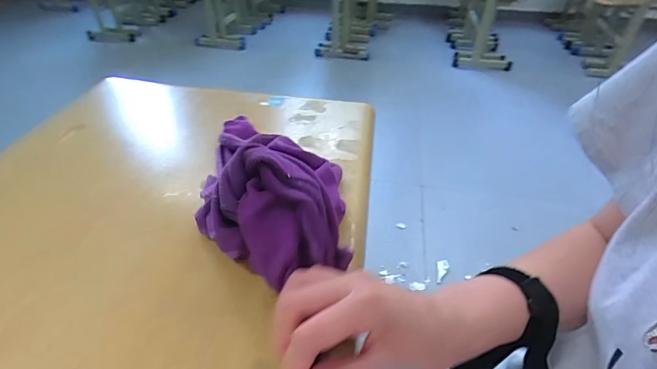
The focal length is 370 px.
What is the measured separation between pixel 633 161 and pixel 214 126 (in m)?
0.481

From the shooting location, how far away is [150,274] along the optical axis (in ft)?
0.962

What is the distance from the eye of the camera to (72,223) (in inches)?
12.82

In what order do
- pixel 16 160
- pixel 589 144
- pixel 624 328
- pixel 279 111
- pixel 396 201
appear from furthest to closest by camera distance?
1. pixel 396 201
2. pixel 279 111
3. pixel 16 160
4. pixel 589 144
5. pixel 624 328

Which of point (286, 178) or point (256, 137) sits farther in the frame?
point (256, 137)

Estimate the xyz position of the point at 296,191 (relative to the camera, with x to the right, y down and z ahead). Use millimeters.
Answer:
(-23, 5, 270)

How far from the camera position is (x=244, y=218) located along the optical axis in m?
0.266

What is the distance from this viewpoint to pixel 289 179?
27.2 cm

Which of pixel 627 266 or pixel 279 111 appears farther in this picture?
pixel 279 111

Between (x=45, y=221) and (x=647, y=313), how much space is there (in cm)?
43.9

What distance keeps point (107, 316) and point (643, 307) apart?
34.5 cm

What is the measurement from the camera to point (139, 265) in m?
0.301

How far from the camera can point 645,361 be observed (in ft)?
0.697

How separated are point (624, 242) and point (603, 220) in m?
0.095

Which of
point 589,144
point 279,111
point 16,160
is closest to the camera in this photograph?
point 589,144

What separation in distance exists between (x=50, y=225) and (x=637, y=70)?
1.571ft

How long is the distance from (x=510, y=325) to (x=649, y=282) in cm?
8.2

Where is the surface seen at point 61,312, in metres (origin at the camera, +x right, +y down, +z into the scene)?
(-0.188, 0.090, 0.260)

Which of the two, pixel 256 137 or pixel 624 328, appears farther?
pixel 256 137

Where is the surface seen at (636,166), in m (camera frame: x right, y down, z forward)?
(0.228, -0.014, 0.275)

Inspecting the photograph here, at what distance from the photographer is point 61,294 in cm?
27.4

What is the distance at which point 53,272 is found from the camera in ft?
0.941

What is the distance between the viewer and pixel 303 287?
22.5cm
